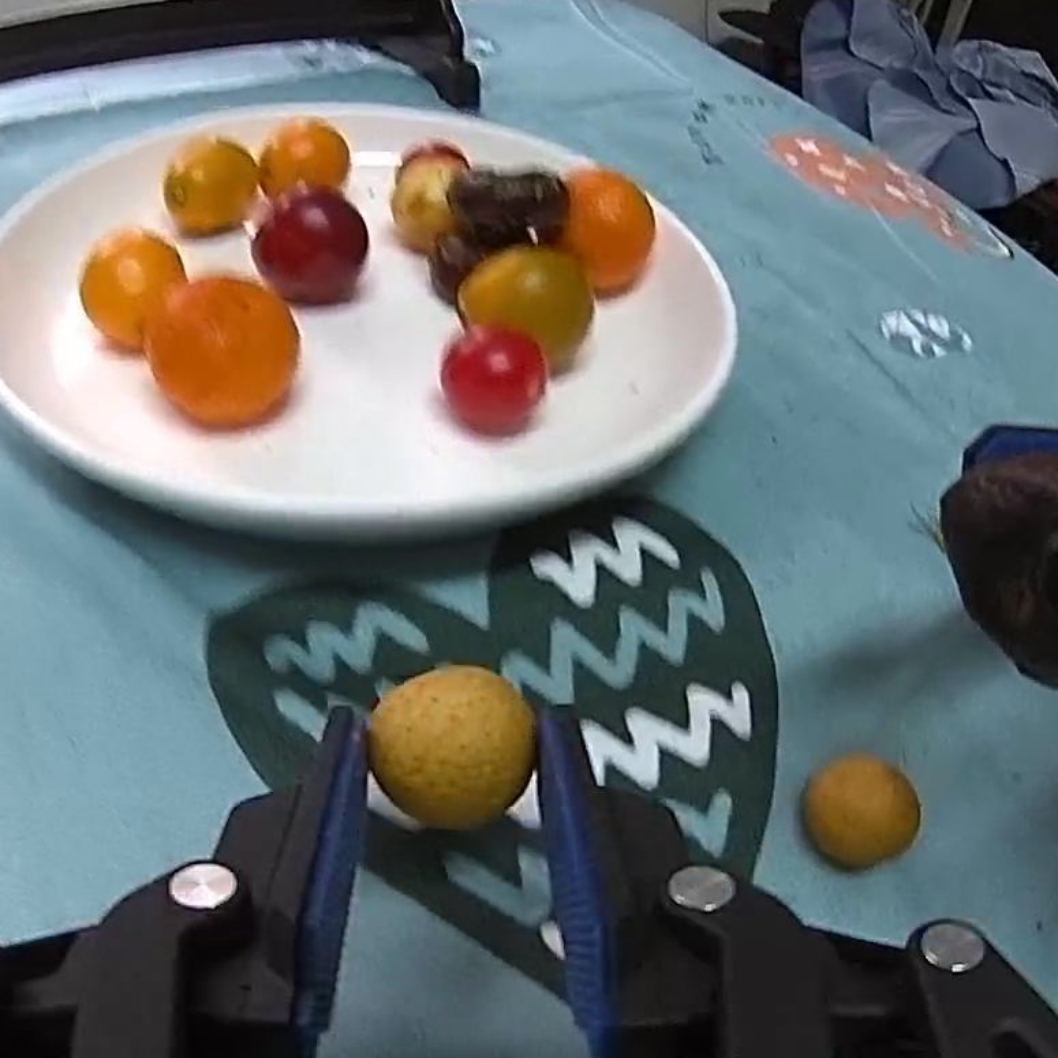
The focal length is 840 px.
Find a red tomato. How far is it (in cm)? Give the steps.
Location: (489, 366)
Edge pixels: (493, 328), (493, 436)
Size in pixels = 436 - 328 = 108 px
Physical size: about 3.0 cm
Distance from the camera = focal length * physical size / size in pixels = 840 * 3.0 / 108 = 23.3 cm
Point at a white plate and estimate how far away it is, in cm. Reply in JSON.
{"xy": [367, 453], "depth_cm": 23.5}
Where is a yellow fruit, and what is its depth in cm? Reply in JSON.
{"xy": [860, 804], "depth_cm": 16.2}
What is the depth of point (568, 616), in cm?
21.3
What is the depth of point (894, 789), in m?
0.16
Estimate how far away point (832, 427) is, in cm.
28.2
